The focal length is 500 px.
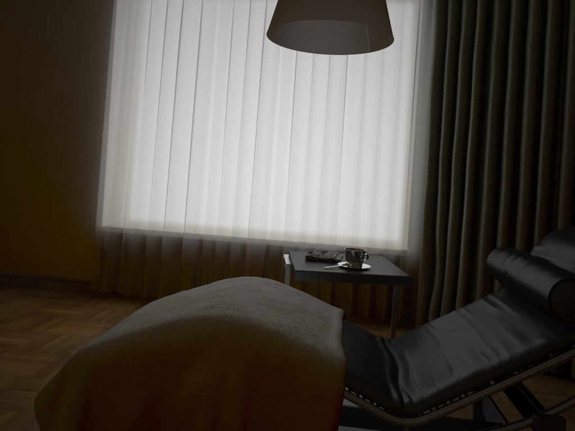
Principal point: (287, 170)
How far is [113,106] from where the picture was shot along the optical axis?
335 centimetres

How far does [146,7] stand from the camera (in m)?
3.32

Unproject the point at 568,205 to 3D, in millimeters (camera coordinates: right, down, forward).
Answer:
(1385, 172, 2444)

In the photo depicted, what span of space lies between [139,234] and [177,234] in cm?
26

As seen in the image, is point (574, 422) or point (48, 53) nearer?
point (574, 422)

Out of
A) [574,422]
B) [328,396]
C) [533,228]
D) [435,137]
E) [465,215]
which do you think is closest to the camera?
[328,396]

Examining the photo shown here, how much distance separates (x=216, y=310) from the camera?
1459 millimetres

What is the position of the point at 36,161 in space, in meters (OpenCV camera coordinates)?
(-1.77, -0.07, 3.49)

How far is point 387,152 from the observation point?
10.4 feet

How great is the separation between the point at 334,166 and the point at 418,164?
1.74 ft

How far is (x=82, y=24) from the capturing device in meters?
3.47

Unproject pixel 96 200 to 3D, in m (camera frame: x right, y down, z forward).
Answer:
(-1.33, 0.20, 3.44)

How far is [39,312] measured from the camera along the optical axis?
2.95 metres

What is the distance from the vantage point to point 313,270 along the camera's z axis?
2109mm

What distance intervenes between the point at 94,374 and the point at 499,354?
1.14 metres

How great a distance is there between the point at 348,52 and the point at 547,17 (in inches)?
49.7

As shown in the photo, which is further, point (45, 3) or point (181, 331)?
point (45, 3)

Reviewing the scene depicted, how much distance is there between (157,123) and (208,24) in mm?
736

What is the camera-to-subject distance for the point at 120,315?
299cm

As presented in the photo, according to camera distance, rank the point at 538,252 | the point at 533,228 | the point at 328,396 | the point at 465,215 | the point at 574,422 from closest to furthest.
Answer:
the point at 328,396, the point at 538,252, the point at 574,422, the point at 533,228, the point at 465,215

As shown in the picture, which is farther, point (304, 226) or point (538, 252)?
point (304, 226)

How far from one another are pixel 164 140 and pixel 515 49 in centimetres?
219

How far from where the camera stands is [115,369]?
1.40m
